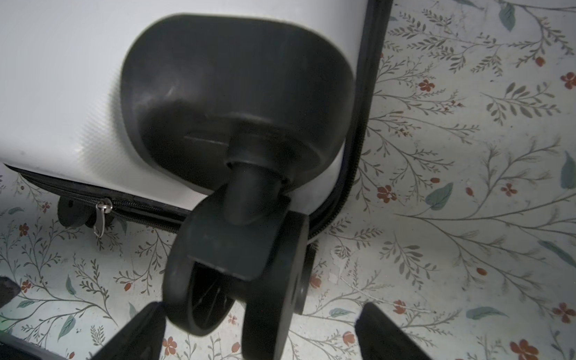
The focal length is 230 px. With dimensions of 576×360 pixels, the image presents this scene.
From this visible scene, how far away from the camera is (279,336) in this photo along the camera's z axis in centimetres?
7.4

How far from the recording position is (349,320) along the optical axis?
24.2 cm

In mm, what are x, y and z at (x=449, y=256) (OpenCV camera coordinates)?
(155, 70, 246)

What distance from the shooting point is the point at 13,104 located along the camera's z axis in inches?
3.42

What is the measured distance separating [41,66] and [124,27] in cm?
4.3

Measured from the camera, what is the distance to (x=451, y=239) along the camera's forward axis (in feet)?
0.818

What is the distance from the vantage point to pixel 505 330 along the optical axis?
0.229 meters

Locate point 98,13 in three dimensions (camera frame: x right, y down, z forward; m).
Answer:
(-0.072, -0.059, 0.081)

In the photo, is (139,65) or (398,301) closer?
(139,65)

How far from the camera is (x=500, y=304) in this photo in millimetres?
234

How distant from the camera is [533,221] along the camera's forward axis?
0.246m

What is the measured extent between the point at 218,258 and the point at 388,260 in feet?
0.737

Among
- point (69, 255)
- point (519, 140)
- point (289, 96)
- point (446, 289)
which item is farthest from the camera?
point (69, 255)

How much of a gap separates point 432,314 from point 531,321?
76 millimetres

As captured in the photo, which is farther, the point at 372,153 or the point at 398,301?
the point at 372,153

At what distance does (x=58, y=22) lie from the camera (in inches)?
3.32

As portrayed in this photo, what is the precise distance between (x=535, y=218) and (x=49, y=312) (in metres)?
0.565

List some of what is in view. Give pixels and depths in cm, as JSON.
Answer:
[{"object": "smooth black wheel", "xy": [265, 268], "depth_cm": 7.0}]
